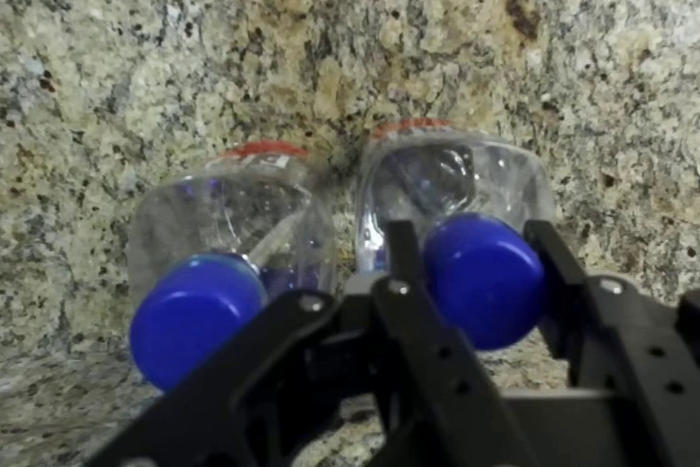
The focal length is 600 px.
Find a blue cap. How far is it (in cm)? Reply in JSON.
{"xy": [483, 264], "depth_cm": 14.2}
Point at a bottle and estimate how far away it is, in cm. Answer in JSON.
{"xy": [229, 240], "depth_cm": 18.4}
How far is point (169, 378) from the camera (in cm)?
14.9
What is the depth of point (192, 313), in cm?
14.4
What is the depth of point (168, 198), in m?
0.191
